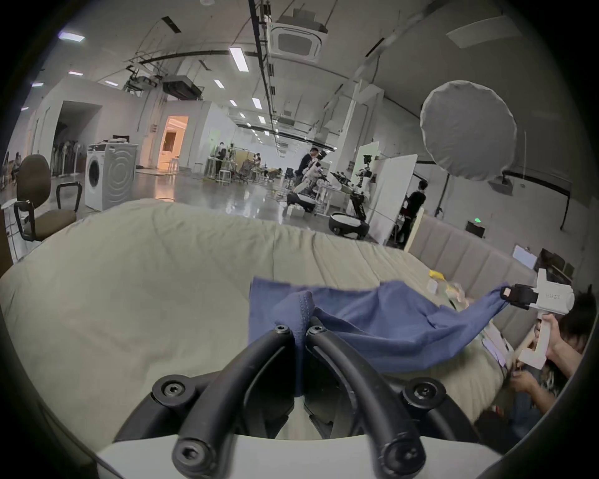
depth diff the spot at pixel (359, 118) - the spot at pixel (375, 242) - 1.8 meters
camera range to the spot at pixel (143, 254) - 0.4 meters
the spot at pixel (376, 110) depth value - 4.7 meters
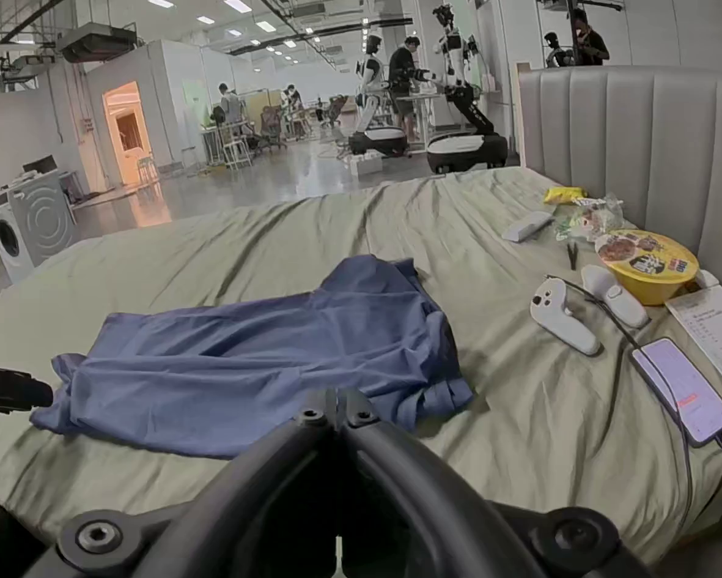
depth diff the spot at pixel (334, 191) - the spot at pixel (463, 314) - 2.6 meters
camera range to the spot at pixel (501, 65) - 2.9 meters
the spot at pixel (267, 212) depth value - 1.1 meters
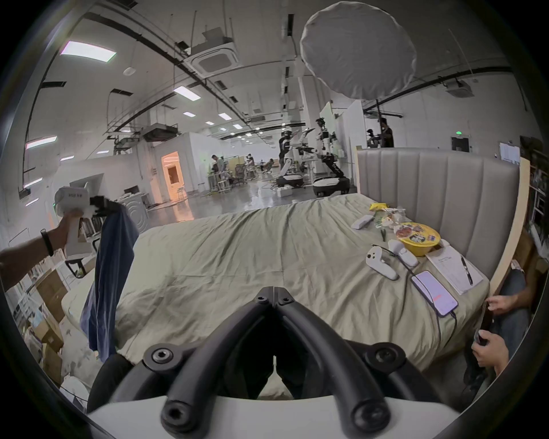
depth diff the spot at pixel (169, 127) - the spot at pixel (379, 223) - 4.8 meters
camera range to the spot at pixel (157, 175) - 6.3 meters
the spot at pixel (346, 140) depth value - 3.2 meters
